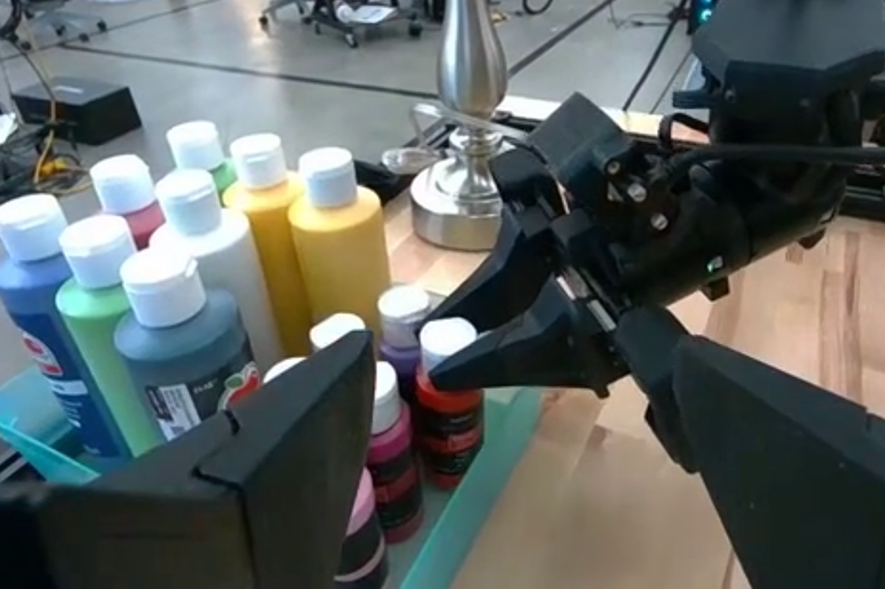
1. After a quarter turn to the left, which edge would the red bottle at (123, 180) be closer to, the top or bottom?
bottom
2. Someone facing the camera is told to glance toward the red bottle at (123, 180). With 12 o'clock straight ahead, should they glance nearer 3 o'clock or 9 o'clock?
3 o'clock
